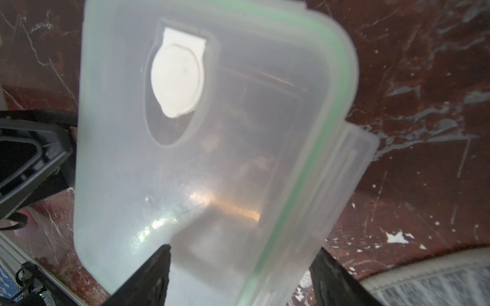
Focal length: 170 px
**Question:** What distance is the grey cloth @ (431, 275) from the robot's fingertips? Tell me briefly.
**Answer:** Right now, the grey cloth @ (431, 275) is 5.0 inches from the gripper tips.

